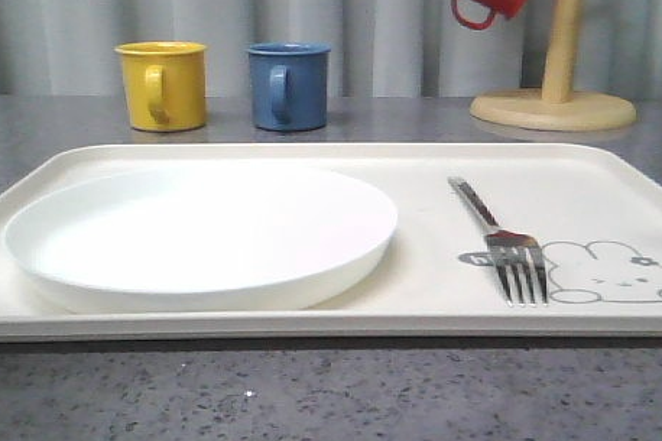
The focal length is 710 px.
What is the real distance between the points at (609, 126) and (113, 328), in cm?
50.6
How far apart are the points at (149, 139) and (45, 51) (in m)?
0.309
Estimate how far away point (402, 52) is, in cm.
75.4
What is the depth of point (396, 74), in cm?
76.3
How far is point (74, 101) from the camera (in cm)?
77.8
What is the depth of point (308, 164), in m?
0.507
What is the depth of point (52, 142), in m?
0.864
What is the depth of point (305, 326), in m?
0.267
